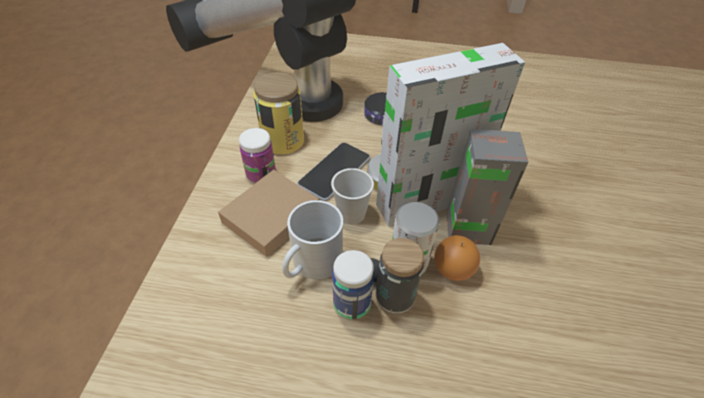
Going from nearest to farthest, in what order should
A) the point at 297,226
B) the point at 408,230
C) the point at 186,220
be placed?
the point at 408,230, the point at 297,226, the point at 186,220

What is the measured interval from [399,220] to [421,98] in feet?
0.586

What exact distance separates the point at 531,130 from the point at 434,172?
38.5 cm

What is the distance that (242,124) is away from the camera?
0.980 m

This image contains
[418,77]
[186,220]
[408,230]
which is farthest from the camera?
[186,220]

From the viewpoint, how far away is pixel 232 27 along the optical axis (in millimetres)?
933

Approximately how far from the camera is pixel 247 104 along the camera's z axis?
1028 mm

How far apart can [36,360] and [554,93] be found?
68.55 inches

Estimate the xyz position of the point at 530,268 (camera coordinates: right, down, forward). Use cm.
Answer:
(30.2, 11.8, 74.7)

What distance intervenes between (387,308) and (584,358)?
0.968 feet

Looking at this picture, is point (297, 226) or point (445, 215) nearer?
point (297, 226)

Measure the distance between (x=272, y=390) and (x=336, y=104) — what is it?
61.2 cm

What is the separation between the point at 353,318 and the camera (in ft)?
2.203

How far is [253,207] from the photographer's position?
2.554ft

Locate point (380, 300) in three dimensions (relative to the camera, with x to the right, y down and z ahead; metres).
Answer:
(0.044, 0.156, 0.676)

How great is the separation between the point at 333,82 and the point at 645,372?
808mm

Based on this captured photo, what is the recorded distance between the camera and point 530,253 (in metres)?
0.767

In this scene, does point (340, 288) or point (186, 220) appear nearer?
point (340, 288)

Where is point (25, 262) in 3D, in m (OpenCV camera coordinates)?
(-1.236, 0.240, 1.666)

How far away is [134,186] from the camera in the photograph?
193.6 centimetres

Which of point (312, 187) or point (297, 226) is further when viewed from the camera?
point (312, 187)

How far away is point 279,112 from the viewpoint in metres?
0.830

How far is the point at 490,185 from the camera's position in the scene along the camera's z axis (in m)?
0.663
